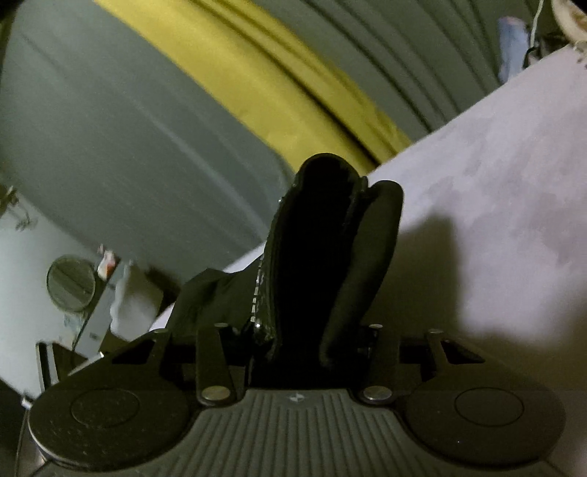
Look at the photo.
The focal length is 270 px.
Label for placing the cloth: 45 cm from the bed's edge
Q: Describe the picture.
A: A gripper holds up a bunched piece of black fabric over a pale lilac surface, with grey and yellow folds behind it.
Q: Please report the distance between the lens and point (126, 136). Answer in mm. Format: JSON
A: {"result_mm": 974}
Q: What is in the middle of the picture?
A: It is a bunched-up piece of black fabric.
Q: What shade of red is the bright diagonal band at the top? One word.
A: Yellow
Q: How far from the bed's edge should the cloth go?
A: The cloth should go 45 cm from the bed's edge.
